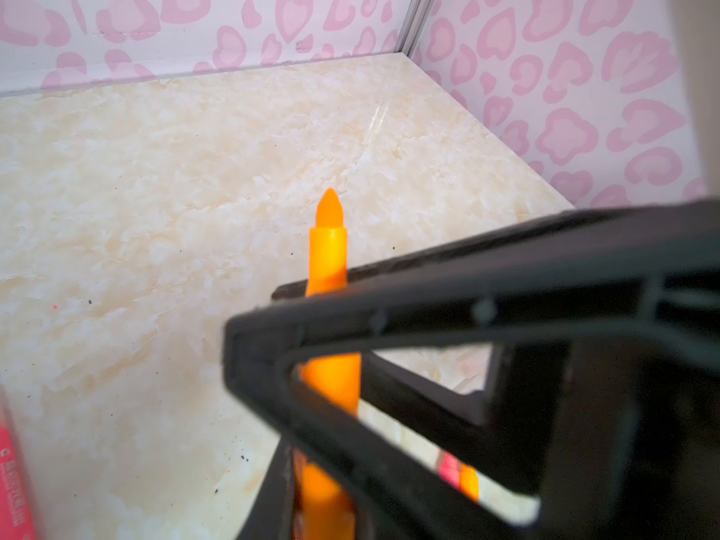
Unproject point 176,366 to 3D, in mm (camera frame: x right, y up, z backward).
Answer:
(-151, -74, -230)

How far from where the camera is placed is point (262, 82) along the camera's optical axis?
0.464 m

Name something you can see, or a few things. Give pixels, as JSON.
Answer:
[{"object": "bare orange pen", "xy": [327, 252]}]

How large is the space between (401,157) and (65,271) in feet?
1.413

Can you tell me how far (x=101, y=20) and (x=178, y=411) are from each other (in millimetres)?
453

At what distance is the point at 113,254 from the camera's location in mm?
256

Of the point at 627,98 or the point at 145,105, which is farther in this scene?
the point at 627,98

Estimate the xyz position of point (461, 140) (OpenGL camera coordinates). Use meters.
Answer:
(0.172, 0.211, -0.555)

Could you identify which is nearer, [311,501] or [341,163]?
[311,501]

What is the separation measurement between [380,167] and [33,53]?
17.79 inches

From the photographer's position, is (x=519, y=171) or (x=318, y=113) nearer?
(x=318, y=113)

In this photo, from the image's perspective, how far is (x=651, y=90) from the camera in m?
0.492

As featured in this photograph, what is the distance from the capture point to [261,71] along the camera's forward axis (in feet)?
1.570

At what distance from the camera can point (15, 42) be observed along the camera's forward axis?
301 mm

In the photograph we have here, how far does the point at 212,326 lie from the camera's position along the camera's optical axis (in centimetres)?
25.5

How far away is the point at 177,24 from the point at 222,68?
0.086 meters

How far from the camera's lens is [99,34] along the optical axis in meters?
0.347

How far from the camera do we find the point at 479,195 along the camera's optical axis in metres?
0.485
